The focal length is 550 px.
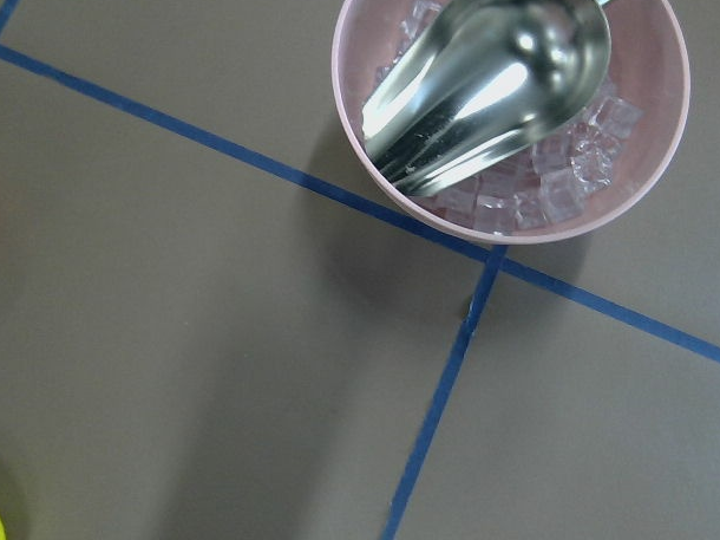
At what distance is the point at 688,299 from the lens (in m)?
0.375

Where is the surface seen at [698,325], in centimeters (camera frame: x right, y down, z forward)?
(23.4, 3.8, 37.2)

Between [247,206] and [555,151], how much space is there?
207 millimetres

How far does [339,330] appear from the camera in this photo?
371 mm

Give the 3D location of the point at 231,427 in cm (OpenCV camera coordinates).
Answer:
(-8.4, 10.4, 36.1)

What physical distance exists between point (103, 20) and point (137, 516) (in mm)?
349

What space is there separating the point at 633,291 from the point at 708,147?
0.123m

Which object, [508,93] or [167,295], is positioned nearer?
[508,93]

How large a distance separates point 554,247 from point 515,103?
0.115 meters

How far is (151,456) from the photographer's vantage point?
14.08 inches

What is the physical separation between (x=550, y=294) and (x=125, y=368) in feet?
0.959

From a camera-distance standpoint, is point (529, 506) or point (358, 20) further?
point (529, 506)

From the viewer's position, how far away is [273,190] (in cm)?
38.5

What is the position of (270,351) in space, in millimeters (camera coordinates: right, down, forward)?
(-60, 55, 369)

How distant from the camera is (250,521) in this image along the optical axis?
0.352 m

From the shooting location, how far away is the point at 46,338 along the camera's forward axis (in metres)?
0.369

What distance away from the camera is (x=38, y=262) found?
14.82 inches

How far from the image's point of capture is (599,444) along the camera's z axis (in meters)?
0.360

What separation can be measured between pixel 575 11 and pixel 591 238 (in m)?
0.151

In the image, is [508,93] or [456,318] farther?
[456,318]

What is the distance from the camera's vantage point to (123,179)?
386 millimetres
